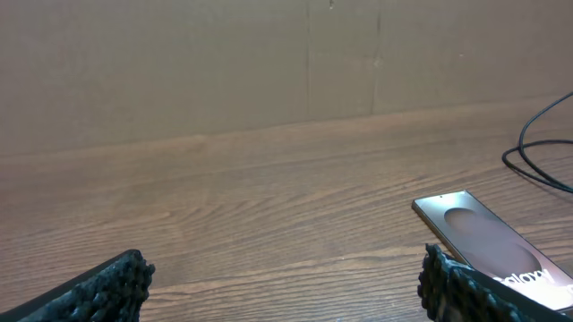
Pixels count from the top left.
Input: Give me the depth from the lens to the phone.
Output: 30.6 cm
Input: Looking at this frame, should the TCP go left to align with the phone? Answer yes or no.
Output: no
